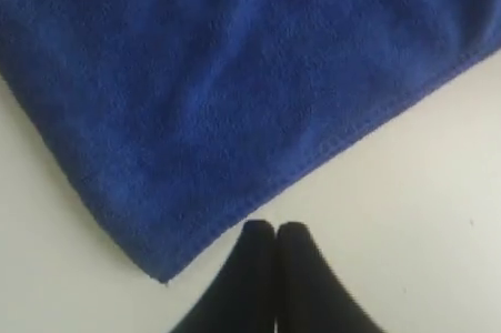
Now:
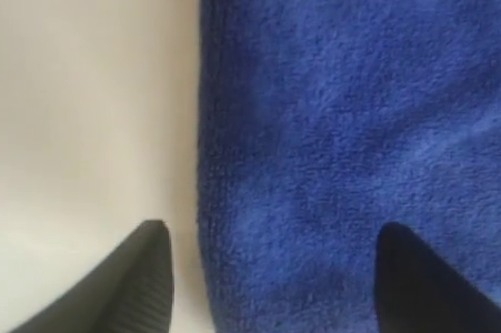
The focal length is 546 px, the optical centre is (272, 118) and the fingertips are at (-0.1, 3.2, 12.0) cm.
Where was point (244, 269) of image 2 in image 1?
[128, 221]
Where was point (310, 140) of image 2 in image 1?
[126, 132]
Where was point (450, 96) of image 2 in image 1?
[188, 64]
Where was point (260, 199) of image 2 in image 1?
[116, 179]
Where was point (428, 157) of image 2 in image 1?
[201, 103]
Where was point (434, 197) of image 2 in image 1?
[220, 122]
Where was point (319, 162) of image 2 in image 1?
[140, 141]
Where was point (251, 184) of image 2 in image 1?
[105, 174]
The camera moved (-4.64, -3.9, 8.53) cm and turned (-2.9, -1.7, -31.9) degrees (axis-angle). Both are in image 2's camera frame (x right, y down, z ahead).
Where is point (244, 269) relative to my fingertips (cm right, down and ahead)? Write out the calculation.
Same point in image 1: (128, 221)
Lens distortion: small
With the camera's turn undone = (128, 221) rotated by (2.9, 1.7, 31.9) degrees = (120, 107)
Disparity in y = 107 - 269 = -162 px
Pixels from centre = 107 - 118 = -11 px
Depth = (focal length · move down - pixels from centre · move ahead) / disparity = (546 · (-3.9) - (-11) · 8.53) / (-162) = (-2129.4 - (-93.83)) / (-162) = -2035.57 / (-162) = 12.6 cm
Right of the camera = (x - centre x) · depth / focal length = (244 - 272) · 12.6 / 546 = -0.6 cm
Down from the camera = (y - centre y) · depth / focal length = (269 - 118) · 12.6 / 546 = 3.5 cm
Offset = (right, down, depth) - fingertips = (-0.6, 3.5, 12.6) - (-0.1, 3.2, 12.0) = (-0.5, 0.3, 0.6) cm
Between the fingers? yes
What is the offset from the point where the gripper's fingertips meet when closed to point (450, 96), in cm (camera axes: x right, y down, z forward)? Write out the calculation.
Same point in image 1: (188, 64)
Lens distortion: small
With the camera's turn undone = (188, 64) rotated by (2.9, 1.7, 31.9) degrees = (252, 5)
Disparity in x = 252 - 450 = -198 px
Pixels from centre = 252 - 272 = -20 px
Depth = (focal length · move right - pixels from centre · move ahead) / disparity = (546 · (-4.64) - (-20) · 8.53) / (-198) = (-2533.44 - (-170.6)) / (-198) = -2362.84 / (-198) = 11.9 cm
Right of the camera = (x - centre x) · depth / focal length = (450 - 272) · 11.9 / 546 = 3.9 cm
Down from the camera = (y - centre y) · depth / focal length = (96 - 118) · 11.9 / 546 = -0.5 cm
Offset = (right, down, depth) - fingertips = (3.9, -0.5, 11.9) - (-0.1, 3.2, 12.0) = (4.0, -3.7, -0.1) cm
Between the fingers? no
